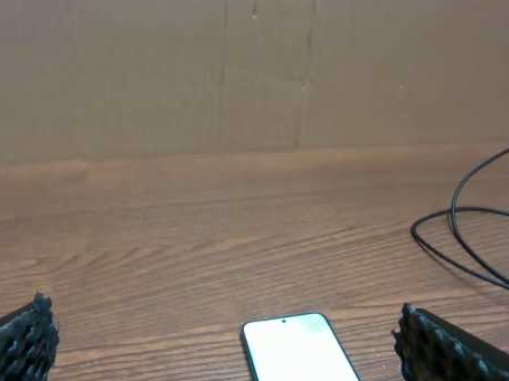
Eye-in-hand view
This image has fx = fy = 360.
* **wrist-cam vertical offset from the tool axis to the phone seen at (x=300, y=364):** down by 16.2cm
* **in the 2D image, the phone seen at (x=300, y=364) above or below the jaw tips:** below
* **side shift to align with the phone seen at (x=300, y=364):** right by 5.3cm
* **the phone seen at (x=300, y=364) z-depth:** 27.1cm
